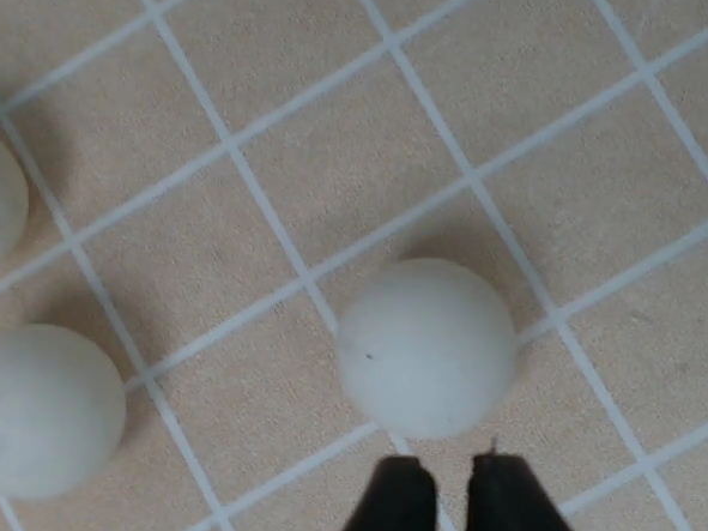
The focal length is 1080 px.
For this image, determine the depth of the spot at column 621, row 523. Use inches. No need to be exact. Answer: ~10 in
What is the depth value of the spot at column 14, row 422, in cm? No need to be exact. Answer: ~24 cm
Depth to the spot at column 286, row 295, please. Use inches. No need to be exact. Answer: ~10 in
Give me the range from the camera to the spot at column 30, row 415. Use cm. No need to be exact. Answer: ~24 cm
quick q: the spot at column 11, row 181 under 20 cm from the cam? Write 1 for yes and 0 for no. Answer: 0
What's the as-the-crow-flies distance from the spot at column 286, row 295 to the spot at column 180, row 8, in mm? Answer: ~78 mm
